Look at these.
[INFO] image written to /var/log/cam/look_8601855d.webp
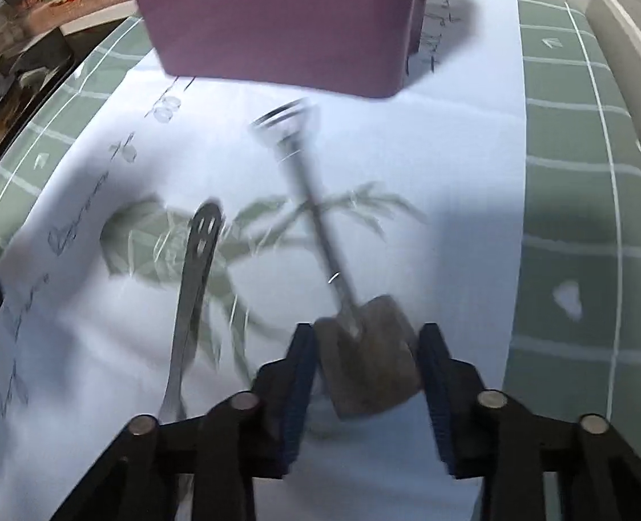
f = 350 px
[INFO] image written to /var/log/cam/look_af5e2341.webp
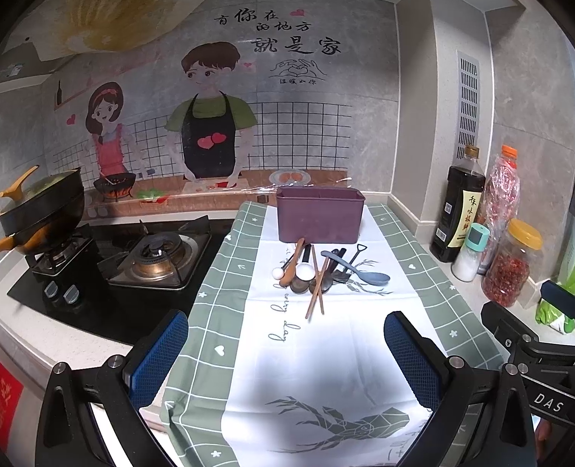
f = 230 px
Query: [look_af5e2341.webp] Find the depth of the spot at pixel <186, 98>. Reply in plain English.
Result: Roughly 53.3 cm from the viewpoint.
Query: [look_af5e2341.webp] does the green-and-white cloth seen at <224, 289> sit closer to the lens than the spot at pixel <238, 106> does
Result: Yes
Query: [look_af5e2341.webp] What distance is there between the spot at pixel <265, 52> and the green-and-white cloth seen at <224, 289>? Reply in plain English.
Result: Looks like 59.1 cm.
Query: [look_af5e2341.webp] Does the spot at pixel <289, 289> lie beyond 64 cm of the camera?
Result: No
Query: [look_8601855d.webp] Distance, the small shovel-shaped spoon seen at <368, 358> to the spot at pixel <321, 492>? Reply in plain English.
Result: That's roughly 5.4 cm.
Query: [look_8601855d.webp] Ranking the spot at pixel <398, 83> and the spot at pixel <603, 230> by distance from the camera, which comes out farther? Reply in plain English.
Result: The spot at pixel <398, 83> sits farther back.
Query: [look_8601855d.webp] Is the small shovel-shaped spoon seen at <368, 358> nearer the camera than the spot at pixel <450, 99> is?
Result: Yes
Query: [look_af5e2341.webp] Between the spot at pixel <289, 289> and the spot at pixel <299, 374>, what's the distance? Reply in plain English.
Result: Just about 16.5 cm.
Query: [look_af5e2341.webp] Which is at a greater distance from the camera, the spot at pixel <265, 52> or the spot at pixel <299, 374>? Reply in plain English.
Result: The spot at pixel <265, 52> is more distant.
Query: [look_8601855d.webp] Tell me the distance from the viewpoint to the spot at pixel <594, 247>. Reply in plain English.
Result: Maybe 12.1 cm.
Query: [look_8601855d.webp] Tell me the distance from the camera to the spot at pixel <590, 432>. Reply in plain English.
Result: Somewhere near 5.6 cm.
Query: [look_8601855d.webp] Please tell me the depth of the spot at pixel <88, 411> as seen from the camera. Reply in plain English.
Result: The spot at pixel <88, 411> sits about 12.7 cm away.
